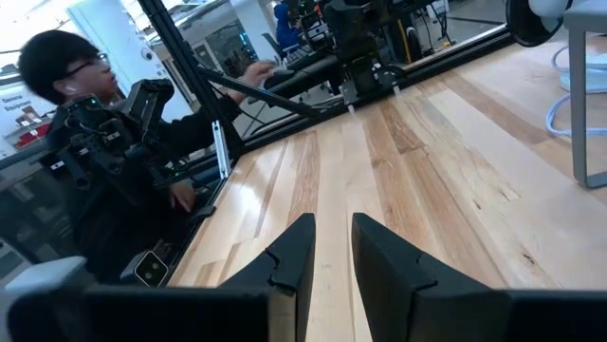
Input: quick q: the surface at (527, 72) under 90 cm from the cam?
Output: yes
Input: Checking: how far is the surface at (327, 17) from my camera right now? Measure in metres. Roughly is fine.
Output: I'd estimate 0.49 m.
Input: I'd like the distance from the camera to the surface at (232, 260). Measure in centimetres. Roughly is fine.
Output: Its depth is about 42 cm.
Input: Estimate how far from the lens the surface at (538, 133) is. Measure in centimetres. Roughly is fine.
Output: 36 cm from the camera.
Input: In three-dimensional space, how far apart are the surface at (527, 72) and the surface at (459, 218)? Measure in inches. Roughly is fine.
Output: The distance is about 14 in.
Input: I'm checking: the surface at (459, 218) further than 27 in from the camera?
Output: no
